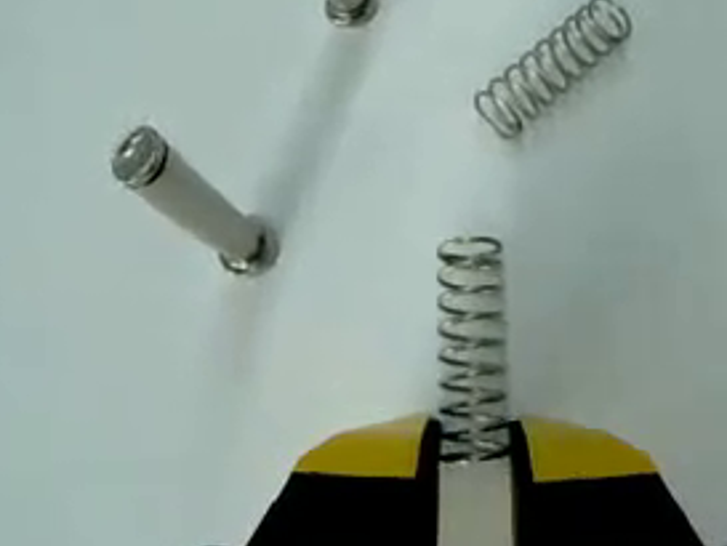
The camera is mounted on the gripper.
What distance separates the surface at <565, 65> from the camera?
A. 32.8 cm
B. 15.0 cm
B
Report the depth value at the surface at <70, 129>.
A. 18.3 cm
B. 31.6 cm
A
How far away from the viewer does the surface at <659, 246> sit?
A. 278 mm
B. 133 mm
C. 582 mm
B
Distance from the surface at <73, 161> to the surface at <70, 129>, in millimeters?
14 mm
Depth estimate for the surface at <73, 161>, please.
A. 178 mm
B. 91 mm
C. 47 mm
A
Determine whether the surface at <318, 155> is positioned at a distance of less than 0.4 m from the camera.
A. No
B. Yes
B
